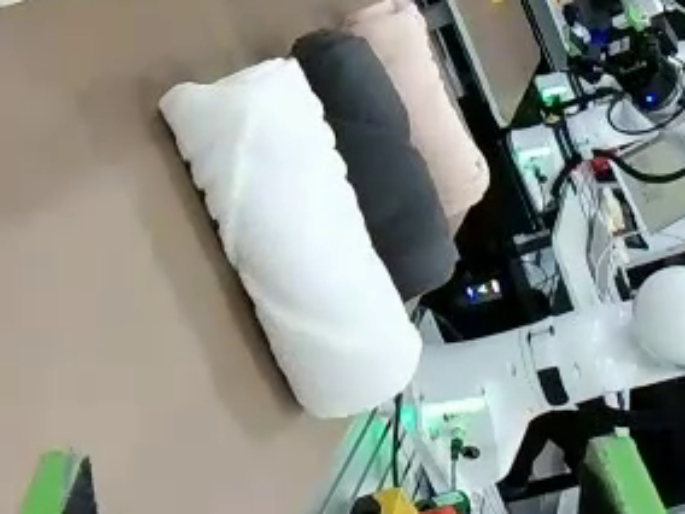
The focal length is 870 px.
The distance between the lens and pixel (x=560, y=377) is 1003 millimeters.
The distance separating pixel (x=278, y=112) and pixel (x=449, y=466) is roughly 663 millimeters.
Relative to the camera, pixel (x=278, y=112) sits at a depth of 465 millimeters.
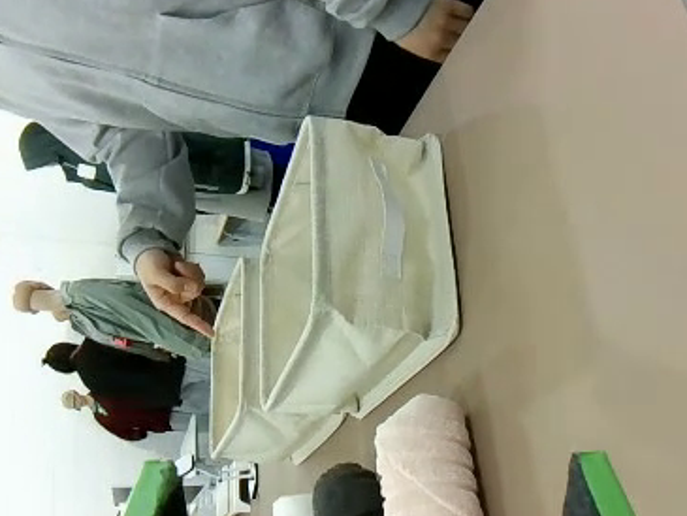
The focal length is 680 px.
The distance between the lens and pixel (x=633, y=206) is 380 millimeters.
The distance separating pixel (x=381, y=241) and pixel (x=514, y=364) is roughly 162 millimeters.
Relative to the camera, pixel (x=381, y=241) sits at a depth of 580 millimeters.
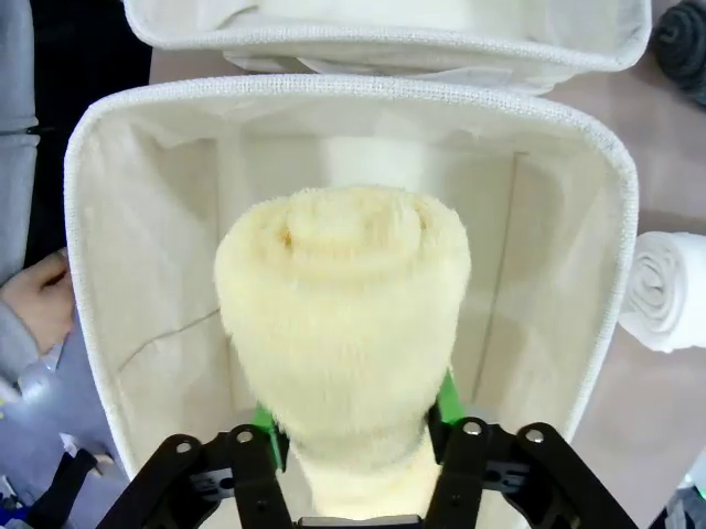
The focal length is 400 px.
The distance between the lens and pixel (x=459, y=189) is 245 millimeters.
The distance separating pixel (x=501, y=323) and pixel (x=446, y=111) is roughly 173 millimeters.
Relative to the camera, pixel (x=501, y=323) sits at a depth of 260 millimeters.
